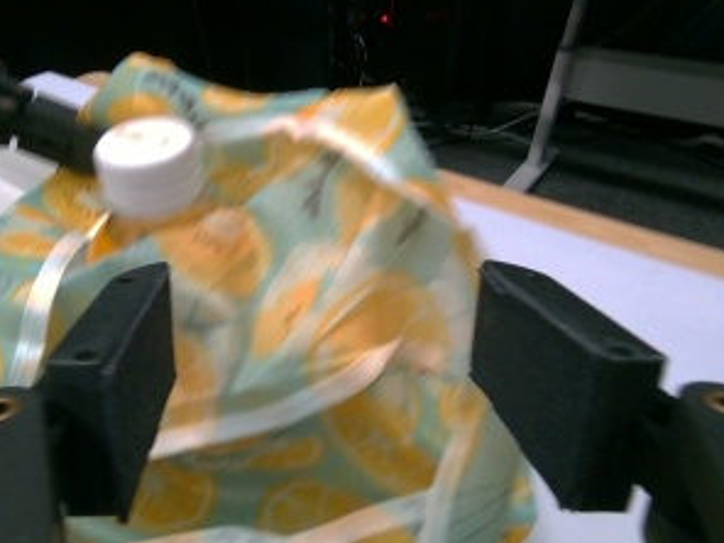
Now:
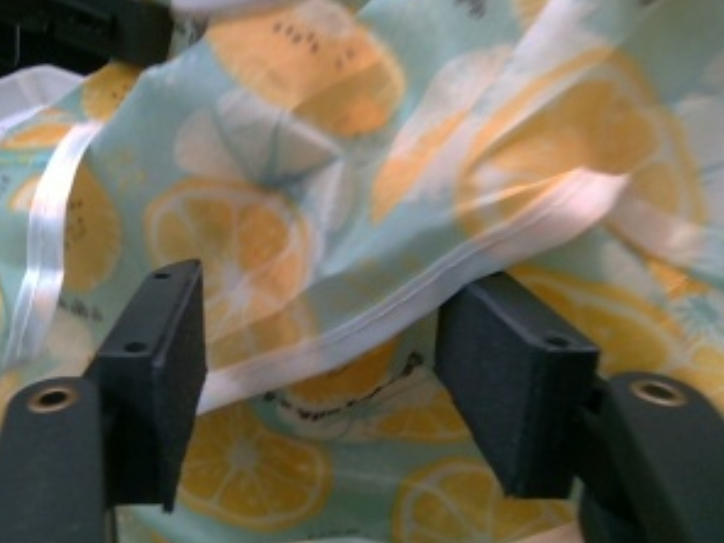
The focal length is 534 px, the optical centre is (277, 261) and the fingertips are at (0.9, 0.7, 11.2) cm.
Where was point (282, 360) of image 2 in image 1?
[189, 433]
